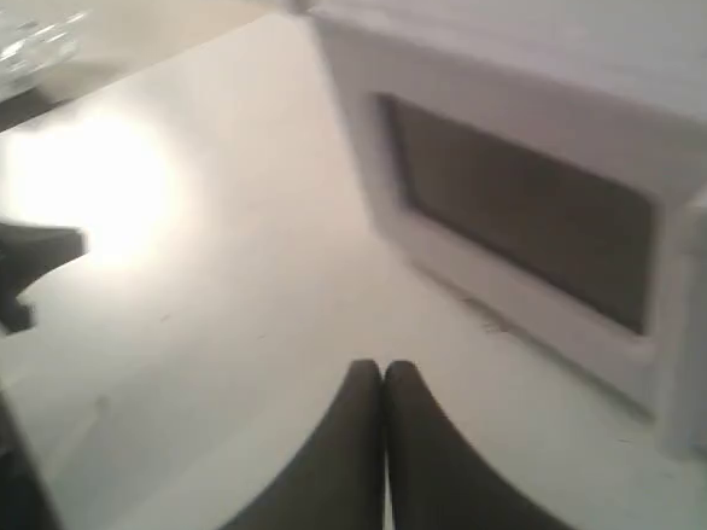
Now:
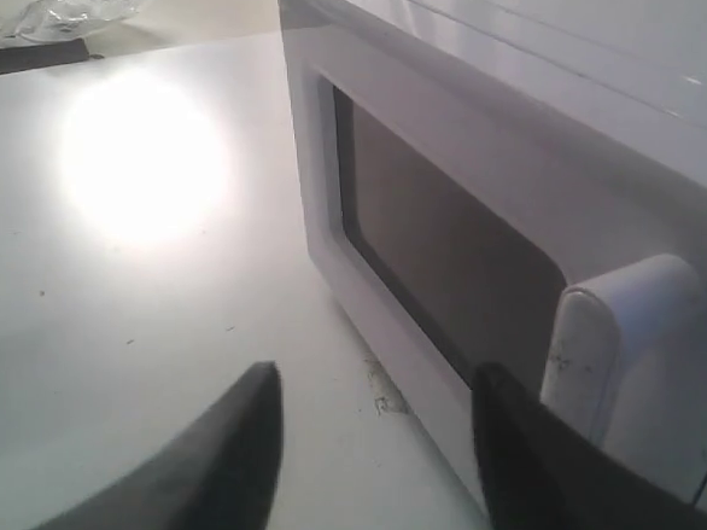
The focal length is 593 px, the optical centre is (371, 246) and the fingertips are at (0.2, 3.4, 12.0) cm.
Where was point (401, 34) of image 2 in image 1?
[462, 56]
